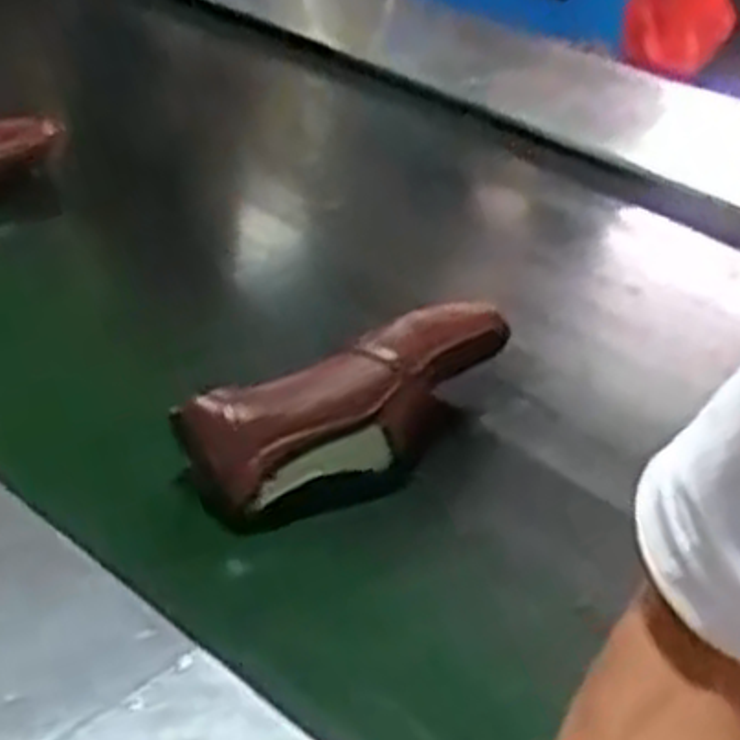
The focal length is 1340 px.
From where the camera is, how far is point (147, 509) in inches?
37.76

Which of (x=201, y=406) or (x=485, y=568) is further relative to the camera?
(x=485, y=568)

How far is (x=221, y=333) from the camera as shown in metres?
2.079

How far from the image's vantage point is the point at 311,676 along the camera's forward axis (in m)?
0.994

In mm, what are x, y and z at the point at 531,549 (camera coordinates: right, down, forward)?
(127, 142, 1058)

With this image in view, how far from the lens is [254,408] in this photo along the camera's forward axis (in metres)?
0.970

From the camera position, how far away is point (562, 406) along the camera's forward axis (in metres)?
1.105

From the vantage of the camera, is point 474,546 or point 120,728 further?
point 474,546

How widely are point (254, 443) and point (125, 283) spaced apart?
3.245ft

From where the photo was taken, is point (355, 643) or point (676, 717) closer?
point (676, 717)

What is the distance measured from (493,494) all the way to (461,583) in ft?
0.253

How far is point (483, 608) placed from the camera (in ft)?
3.417

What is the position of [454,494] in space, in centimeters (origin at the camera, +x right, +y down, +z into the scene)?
(6.7, 9.9, 106.1)

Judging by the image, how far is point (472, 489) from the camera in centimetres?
107.7

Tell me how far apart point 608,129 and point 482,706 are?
847 mm

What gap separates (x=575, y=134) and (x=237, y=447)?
82.3cm

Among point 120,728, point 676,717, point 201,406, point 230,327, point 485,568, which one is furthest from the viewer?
point 230,327

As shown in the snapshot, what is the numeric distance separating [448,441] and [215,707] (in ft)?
1.206

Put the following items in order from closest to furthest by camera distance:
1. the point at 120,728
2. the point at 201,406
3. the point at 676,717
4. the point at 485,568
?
the point at 676,717
the point at 120,728
the point at 201,406
the point at 485,568

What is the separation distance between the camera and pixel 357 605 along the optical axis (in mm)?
1021

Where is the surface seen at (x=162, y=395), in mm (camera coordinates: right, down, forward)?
(-314, 40, 2020)

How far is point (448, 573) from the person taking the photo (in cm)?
104.5
